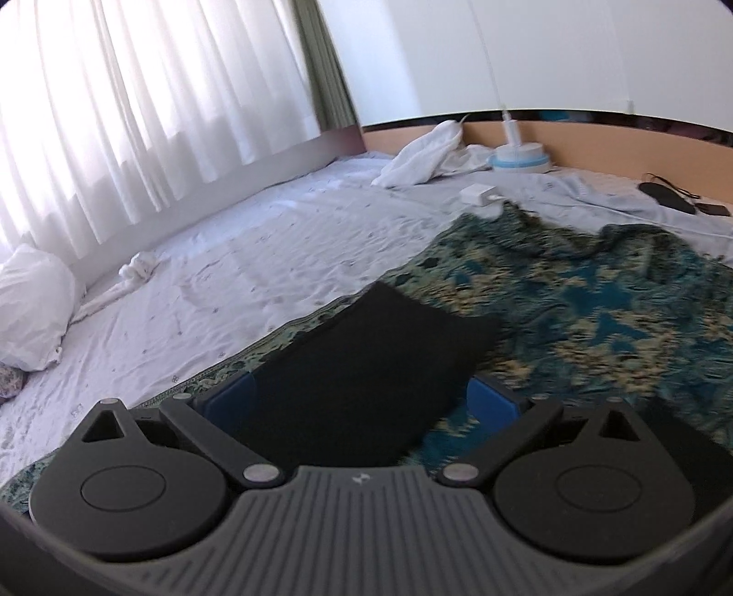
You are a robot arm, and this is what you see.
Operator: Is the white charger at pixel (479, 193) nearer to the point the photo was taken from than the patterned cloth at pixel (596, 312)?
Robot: No.
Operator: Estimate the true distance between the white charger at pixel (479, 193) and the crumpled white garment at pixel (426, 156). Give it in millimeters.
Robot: 277
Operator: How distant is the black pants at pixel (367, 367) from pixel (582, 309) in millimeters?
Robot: 231
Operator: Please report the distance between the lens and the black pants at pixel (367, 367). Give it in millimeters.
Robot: 346
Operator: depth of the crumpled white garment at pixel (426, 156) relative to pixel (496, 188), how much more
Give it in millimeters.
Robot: 199
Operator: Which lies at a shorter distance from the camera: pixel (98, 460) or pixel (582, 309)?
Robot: pixel (98, 460)
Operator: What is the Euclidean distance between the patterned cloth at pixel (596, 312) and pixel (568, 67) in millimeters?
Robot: 596
